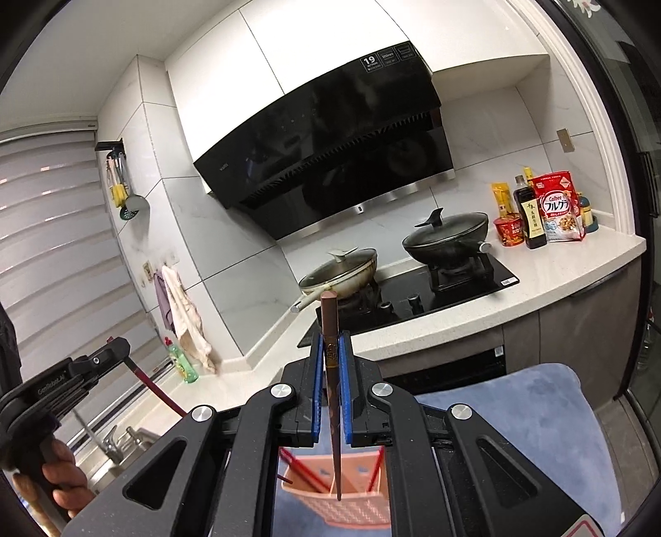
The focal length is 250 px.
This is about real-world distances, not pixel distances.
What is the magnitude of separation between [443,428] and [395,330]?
2.220 feet

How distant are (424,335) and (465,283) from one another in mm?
271

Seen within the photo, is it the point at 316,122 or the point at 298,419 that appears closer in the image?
the point at 298,419

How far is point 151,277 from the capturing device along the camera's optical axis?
867mm

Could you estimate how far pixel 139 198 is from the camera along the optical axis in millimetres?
724

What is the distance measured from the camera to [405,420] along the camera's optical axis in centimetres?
6.1

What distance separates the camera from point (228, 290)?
0.88 meters

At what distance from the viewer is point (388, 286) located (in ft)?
3.45

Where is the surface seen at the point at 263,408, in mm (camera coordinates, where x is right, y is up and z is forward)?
(-20, -38, 66)

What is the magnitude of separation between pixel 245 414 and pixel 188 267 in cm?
86.4

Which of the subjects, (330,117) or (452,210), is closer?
(330,117)

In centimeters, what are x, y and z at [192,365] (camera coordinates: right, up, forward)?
(-61.5, -38.5, 95.9)

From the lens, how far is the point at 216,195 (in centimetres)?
91.8

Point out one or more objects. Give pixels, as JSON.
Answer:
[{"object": "brown chopstick", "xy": [331, 393]}]

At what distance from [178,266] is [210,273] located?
0.421 ft

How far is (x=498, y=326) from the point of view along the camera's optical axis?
569 millimetres

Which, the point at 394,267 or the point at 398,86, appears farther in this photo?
the point at 394,267

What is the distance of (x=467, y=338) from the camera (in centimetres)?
60.2
